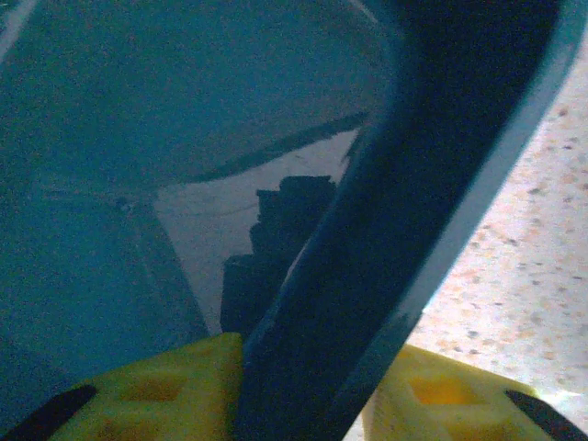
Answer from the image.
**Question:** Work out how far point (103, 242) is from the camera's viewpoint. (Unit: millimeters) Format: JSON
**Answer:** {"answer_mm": 130}

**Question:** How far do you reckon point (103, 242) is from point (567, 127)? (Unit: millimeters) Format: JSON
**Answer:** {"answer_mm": 172}

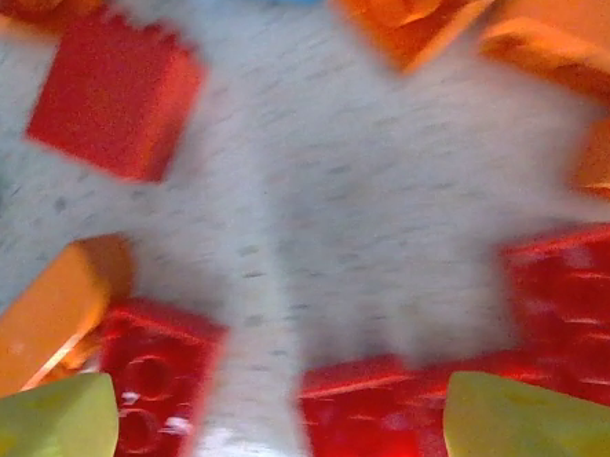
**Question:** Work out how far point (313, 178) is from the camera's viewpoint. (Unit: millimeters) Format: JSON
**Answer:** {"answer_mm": 165}

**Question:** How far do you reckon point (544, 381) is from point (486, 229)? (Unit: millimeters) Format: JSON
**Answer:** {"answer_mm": 44}

